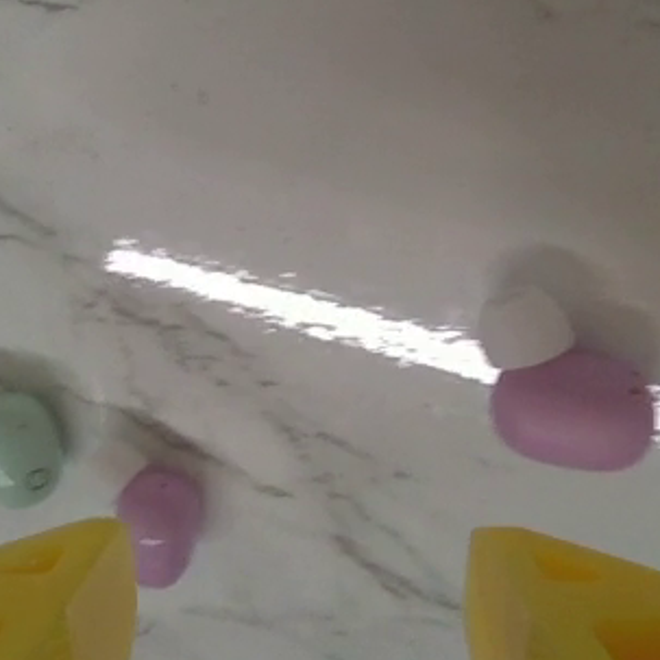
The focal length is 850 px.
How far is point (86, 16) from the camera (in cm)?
12.8
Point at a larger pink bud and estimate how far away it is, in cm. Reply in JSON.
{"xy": [573, 406], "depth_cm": 10.8}
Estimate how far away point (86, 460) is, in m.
0.162
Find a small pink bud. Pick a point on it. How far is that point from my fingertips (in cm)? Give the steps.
Where the fingertips would meet: at (309, 550), depth ≈ 9.4 cm
Small pink bud: at (160, 521), depth ≈ 14.5 cm
Forward = object depth - fingertip depth = 14.5 - 9.4 = 5.1 cm
Right of the fingertips ≈ -2.5 cm
Down from the fingertips ≈ 1.5 cm
Distance = sqrt(forward^2 + right^2 + down^2) = sqrt(5.1^2 + (-2.5)^2 + 1.5^2) = 5.9 cm
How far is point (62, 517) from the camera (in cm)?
17.1
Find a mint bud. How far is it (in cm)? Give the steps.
Position in the image: (14, 445)
Edges: (2, 391), (33, 505)
Size in the image = sqrt((33 - 2)^2 + (505 - 391)^2) = 118 px
True size ≈ 2.1 cm
Depth = focal length * true size / size in the image = 850 * 2.1 / 118 = 15.1 cm
